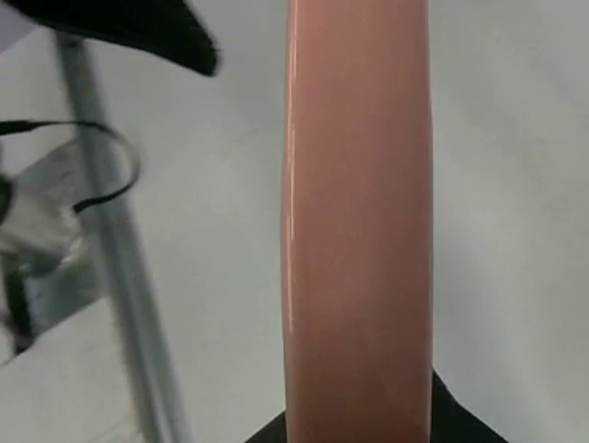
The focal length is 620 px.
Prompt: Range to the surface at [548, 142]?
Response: 46.8 cm.

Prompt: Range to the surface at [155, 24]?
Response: 23.1 cm.

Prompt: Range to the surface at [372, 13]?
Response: 7.1 cm.

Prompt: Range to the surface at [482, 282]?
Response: 45.1 cm.

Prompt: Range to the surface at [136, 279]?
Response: 60.9 cm.

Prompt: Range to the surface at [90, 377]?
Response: 58.3 cm.

